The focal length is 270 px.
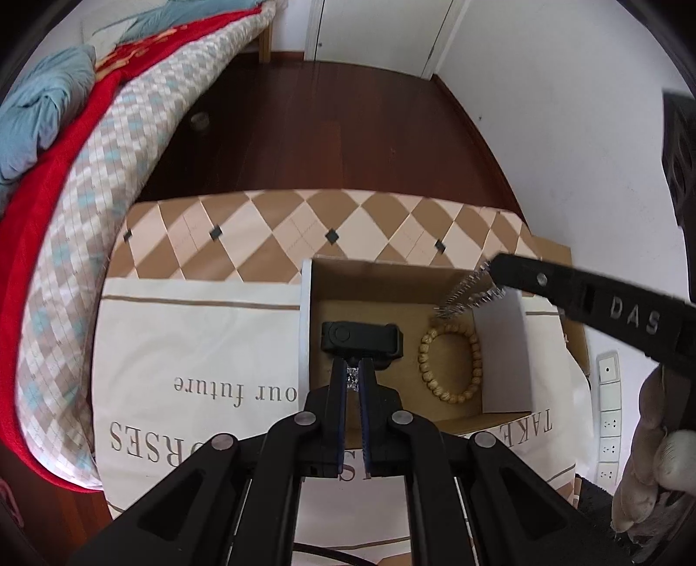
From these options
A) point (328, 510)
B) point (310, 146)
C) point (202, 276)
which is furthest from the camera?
point (310, 146)

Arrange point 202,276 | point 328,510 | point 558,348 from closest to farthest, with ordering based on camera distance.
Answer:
1. point 328,510
2. point 202,276
3. point 558,348

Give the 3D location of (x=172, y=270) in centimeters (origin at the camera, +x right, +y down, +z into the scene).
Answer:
(-17.6, -2.5, 22.3)

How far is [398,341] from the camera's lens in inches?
7.62

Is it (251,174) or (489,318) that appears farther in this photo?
(251,174)

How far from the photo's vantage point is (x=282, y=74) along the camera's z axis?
1.176m

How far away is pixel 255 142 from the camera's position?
0.898 meters

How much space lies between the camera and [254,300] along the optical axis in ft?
0.752

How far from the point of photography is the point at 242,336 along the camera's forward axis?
8.50 inches

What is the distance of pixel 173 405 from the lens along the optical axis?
0.181 meters

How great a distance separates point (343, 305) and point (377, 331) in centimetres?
6.2

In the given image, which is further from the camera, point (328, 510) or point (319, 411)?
point (328, 510)

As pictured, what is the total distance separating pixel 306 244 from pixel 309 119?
1.060m

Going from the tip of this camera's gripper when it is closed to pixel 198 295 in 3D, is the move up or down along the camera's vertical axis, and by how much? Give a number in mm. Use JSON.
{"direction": "up", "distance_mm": 35}

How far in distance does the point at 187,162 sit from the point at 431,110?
1.331m

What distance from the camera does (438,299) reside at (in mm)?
246

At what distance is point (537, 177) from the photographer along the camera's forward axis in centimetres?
80.6

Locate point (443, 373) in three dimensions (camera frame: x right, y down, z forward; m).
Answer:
(0.088, 0.073, 0.235)

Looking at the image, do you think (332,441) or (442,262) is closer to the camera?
(332,441)

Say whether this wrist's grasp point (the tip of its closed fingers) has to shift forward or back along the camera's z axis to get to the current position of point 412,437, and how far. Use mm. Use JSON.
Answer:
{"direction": "back", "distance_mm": 67}

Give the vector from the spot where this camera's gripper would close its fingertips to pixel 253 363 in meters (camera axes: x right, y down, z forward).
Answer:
(-0.081, 0.022, 0.079)

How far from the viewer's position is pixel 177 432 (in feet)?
0.566

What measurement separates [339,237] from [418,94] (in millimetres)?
1689

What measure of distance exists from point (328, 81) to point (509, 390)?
1.691m

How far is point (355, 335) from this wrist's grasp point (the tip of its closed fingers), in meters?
0.049

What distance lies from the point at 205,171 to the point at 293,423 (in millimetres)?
1029

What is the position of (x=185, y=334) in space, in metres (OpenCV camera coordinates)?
(-0.148, 0.035, 0.205)
